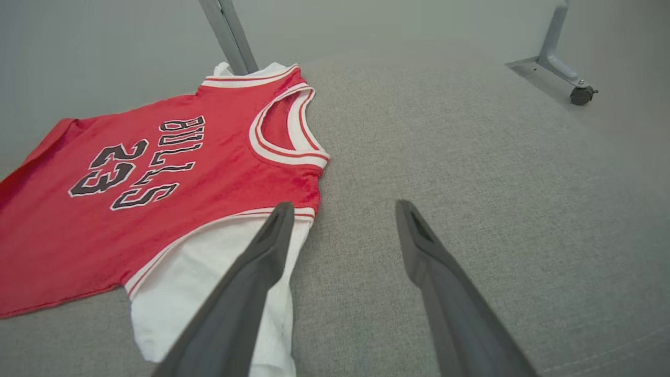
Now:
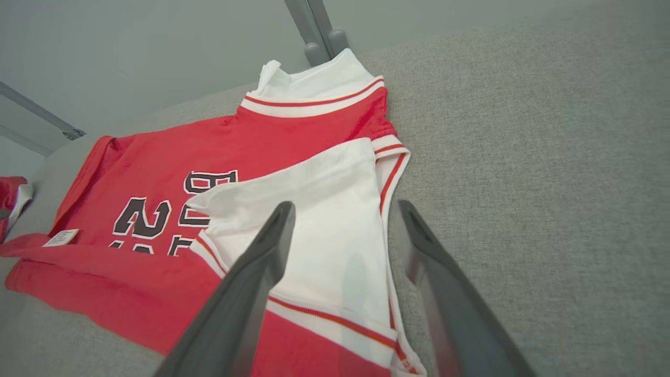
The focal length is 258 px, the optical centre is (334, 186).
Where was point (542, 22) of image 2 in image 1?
[378, 46]
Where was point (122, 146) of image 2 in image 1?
[85, 125]
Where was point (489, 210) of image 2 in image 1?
[354, 106]
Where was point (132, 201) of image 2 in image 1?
[105, 150]
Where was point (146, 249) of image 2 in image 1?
[129, 166]
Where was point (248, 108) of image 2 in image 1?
[209, 85]
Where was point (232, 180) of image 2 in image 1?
[200, 120]
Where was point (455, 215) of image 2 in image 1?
[339, 110]
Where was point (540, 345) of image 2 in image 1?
[379, 140]
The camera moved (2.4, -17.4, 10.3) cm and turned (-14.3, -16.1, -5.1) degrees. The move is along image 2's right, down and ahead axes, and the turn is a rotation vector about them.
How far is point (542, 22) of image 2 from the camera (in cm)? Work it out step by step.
Match in image 1: (378, 46)
Lens distortion: too large to triangulate
Estimated depth ≈ 21.9 cm
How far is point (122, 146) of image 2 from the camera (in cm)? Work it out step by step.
Match in image 1: (85, 125)
Lens distortion: too large to triangulate
Estimated depth ≈ 32.9 cm
